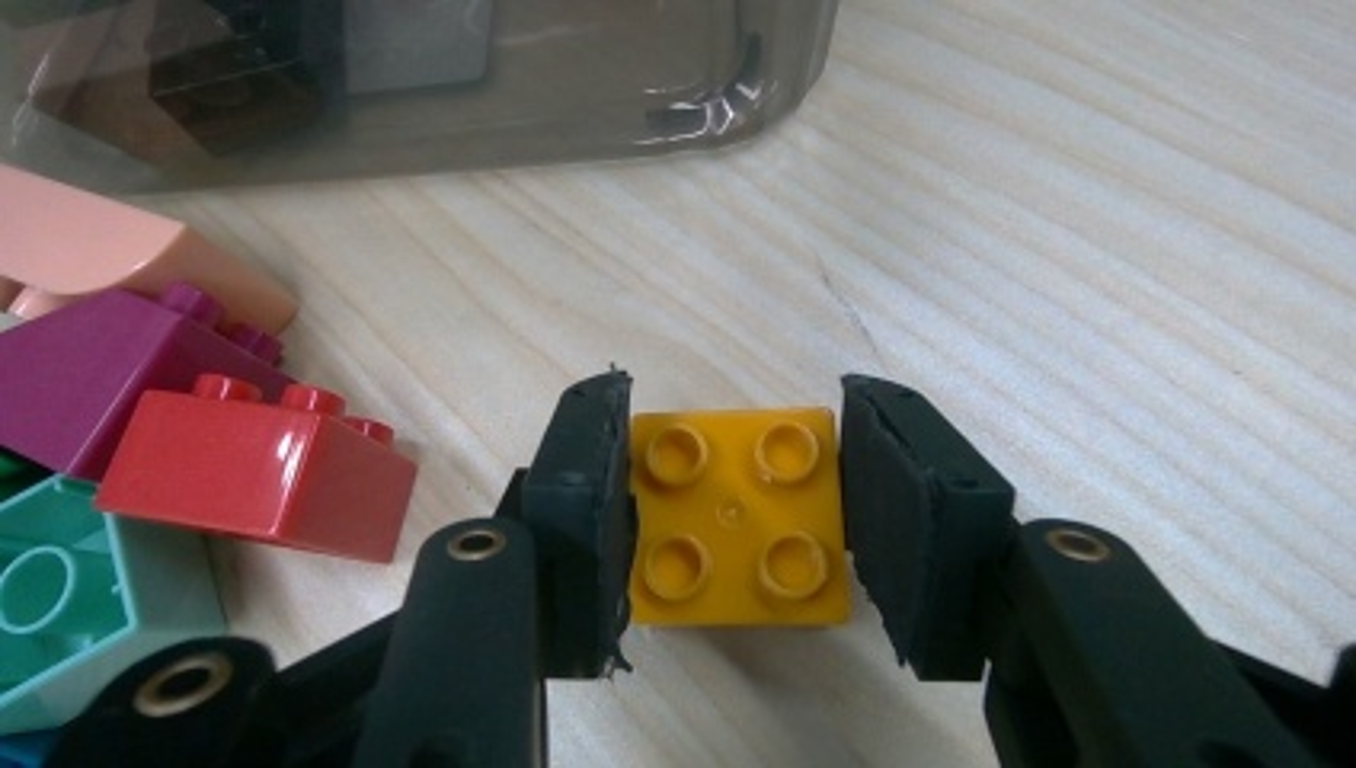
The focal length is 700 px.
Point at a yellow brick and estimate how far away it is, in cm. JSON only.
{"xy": [740, 564], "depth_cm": 9.3}
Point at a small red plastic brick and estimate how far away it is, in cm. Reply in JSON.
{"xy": [286, 472], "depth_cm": 9.9}
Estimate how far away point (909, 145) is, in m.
0.144
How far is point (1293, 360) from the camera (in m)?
0.120
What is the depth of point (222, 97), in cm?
13.6
